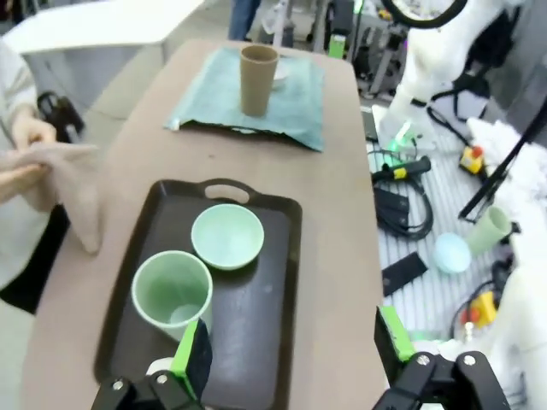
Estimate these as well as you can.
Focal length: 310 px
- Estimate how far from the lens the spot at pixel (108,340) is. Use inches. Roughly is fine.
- Its depth is about 16 in.
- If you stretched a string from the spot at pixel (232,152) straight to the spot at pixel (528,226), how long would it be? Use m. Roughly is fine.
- I'd say 0.93 m.
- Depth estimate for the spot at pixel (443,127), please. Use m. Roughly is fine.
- Its depth is about 1.11 m.
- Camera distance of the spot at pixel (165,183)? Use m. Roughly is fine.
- 0.57 m, roughly.
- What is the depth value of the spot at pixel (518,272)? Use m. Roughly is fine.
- Approximately 0.33 m.
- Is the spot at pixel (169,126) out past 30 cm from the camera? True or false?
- True.
